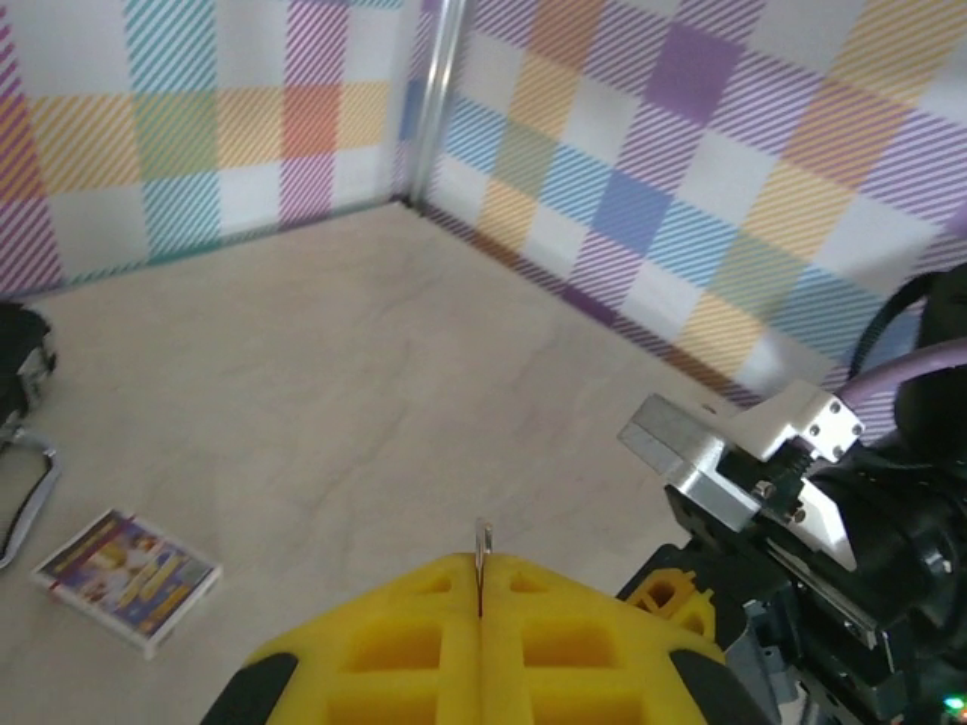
- What distance along the pointing axis separates the jaws from the small printed card @ x=132, y=577? Use cm. No need to be exact. Write numbers in words.
- twenty centimetres
- Relative to my fingertips, how far to the side is the small printed card @ x=132, y=577? Use cm. No need to be exact. Write numbers in words.
- twenty-one centimetres left
